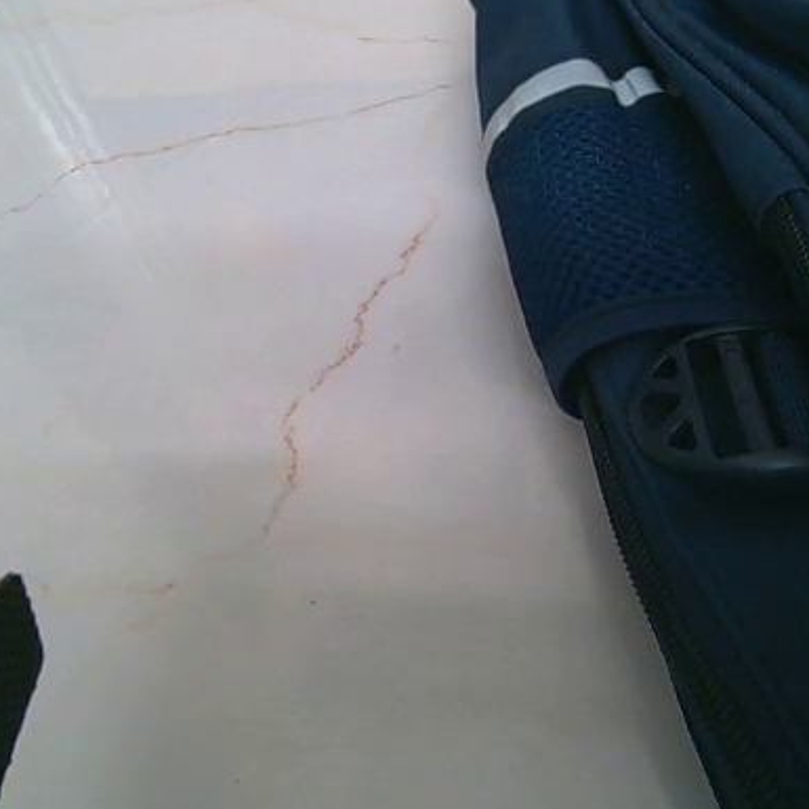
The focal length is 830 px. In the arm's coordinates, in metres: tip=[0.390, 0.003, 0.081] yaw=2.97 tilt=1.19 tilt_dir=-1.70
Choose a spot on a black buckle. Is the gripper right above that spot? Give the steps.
Black buckle: pixel (730, 406)
Spot straight below the gripper: (482, 777)
Gap right in the image ≈ 0.050 m
Gap up in the image ≈ 0.050 m
Image right, in the arm's axes = (cos(yaw), sin(yaw)) = (cos(2.97), sin(2.97)) = (-0.985, 0.171)
Image up, in the arm's axes = (-sin(yaw), cos(yaw)) = (-0.171, -0.985)
Move = gap right × image right + gap up × image up = 0.050 × (-0.985, 0.171) + 0.050 × (-0.171, -0.985) = (-0.058, -0.041) m
New position = tip + move = (0.390, 0.003) + (-0.058, -0.041) = (0.332, -0.038) m
Length of the move = √((-0.058)² + (-0.041)²) = 0.071 m
Lined up (within 0.02 m)? 0.071 ≥ 0.02, so no
